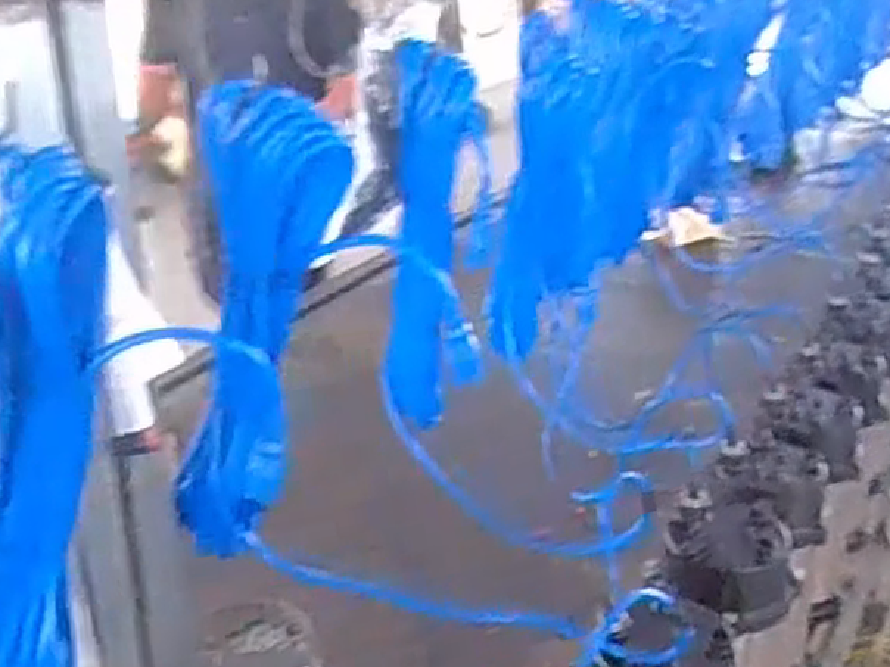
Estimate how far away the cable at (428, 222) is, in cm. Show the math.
Opposite edges: (443, 47), (428, 427)
Real size ≈ 33.5 cm
Apparent size = sqrt((443 - 428)^2 + (427 - 47)^2) = 380 px
Focal length ≈ 1120 px
Distance from the camera = focal length * real size / apparent size = 1120 * 33.5 / 380 = 98.7 cm
